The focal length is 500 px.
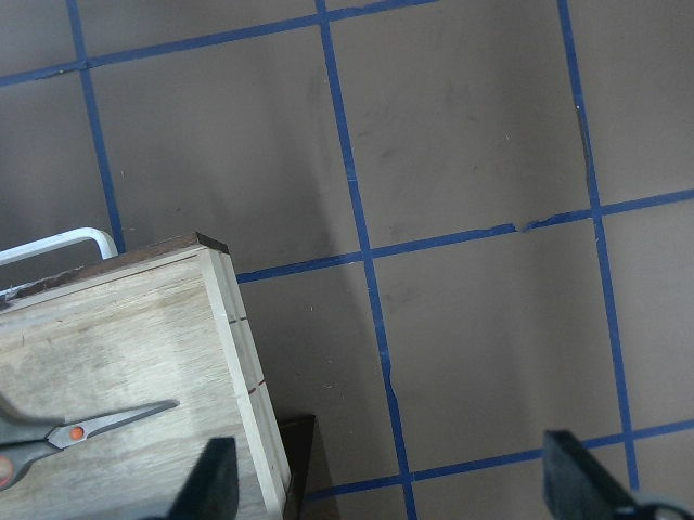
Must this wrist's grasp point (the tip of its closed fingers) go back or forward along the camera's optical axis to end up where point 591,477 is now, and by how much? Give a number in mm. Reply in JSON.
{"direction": "back", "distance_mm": 43}

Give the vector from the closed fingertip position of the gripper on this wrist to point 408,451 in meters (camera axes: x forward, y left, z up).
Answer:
(0.367, -0.050, -0.140)

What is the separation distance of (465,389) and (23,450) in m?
0.400

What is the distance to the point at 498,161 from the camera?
50.9cm

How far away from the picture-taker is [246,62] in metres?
0.499

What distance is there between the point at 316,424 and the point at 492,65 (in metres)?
0.407

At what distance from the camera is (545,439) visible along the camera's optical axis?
14.4 cm

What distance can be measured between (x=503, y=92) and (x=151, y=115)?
35.3cm

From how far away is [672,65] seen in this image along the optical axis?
50.4 cm

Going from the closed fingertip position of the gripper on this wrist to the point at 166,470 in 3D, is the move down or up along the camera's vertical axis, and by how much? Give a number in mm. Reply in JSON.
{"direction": "down", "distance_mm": 107}

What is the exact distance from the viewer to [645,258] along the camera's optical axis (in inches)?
20.36

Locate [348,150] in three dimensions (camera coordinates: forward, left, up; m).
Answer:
(0.506, 0.000, 0.113)

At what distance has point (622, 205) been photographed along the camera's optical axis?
1.684ft

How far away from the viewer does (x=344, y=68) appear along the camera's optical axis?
0.500 m

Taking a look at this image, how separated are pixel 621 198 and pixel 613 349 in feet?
0.512

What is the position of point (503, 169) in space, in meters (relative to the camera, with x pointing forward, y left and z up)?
(0.509, -0.157, 0.094)

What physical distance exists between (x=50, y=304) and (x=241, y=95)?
0.864 ft

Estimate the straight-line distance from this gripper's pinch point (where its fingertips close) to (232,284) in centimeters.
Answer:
26.6

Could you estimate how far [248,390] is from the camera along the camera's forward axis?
358 millimetres

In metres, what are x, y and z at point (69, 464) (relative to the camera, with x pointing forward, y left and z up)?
(0.400, 0.222, -0.161)

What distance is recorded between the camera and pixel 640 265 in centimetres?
51.8

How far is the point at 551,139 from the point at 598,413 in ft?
0.949
